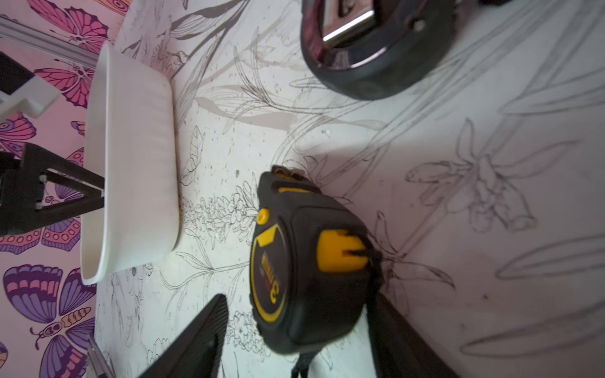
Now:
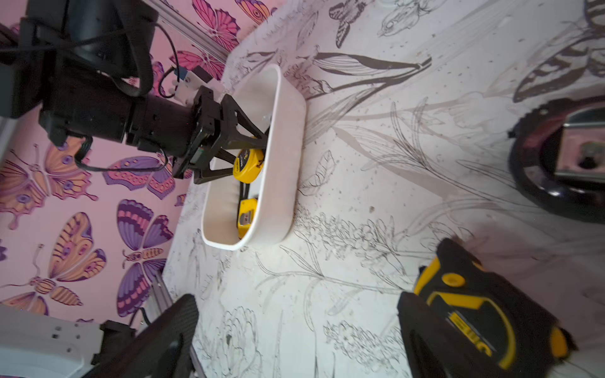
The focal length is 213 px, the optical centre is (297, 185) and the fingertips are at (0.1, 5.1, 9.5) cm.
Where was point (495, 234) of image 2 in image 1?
[331, 149]
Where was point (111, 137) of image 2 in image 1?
out of view
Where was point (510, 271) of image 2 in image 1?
[350, 184]
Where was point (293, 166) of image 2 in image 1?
[163, 157]
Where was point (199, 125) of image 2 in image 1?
out of view
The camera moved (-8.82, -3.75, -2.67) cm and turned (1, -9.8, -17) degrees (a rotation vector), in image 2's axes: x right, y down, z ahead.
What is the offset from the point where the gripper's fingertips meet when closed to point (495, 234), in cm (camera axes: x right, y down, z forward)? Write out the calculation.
In image 1: (331, 149)
Lens distortion: small
With the camera's turn undone = (331, 149) rotated by (-1, 9.8, 17) degrees = (378, 169)
Disparity in x = 378 - 495 = -117 px
Pixels from centre = 378 - 297 = 81 px
Depth = (focal length * move right - pixels from centre * move ahead) / disparity = (213 * (-8.82) - 81 * (-2.67)) / (-117) = (-1878.66 - (-216.27)) / (-117) = -1662.39 / (-117) = 14.2 cm
Right of the camera ~ 13.3 cm
Down from the camera ~ 3.1 cm
Offset = (right, down, depth) - fingertips = (13.3, 3.1, 14.2) - (0.1, 5.1, 9.5) = (13.2, -2.0, 4.7) cm
Between the fingers? no
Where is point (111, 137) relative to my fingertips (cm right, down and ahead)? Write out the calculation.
In image 1: out of view, so can't triangulate
Depth ~ 20.1 cm
Right of the camera ~ -17.6 cm
Down from the camera ~ -4.3 cm
Offset = (right, down, depth) - fingertips = (-17.6, -4.3, 20.1) - (0.1, 5.1, 9.5) = (-17.7, -9.4, 10.6) cm
Between the fingers? no
